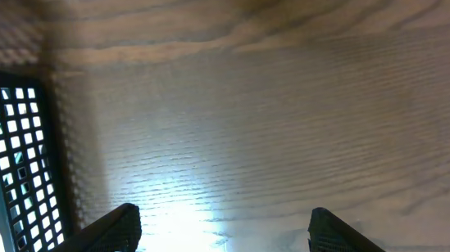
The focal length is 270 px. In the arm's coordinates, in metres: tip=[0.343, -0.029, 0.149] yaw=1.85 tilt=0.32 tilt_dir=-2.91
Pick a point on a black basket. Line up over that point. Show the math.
Black basket: at (7, 123)
Where the gripper would land: (221, 147)
Error right in the picture ~ -0.156 m
Error up in the picture ~ 0.028 m
Picture right, in the arm's axes = (cos(yaw), sin(yaw)) = (cos(1.85), sin(1.85)) = (-0.276, 0.961)
Picture up, in the arm's axes = (-sin(yaw), cos(yaw)) = (-0.961, -0.276)
Move = error right * picture right + error up * picture up = -0.156 * (-0.276, 0.961) + 0.028 * (-0.961, -0.276) = (0.016, -0.158) m
Target = tip + move = (0.343, -0.029) + (0.016, -0.158) = (0.359, -0.187) m
Distance to move = sqrt(0.016**2 + (-0.158)**2) = 0.159 m
Lined up already (within 0.02 m)? 0.159 >= 0.02, so no
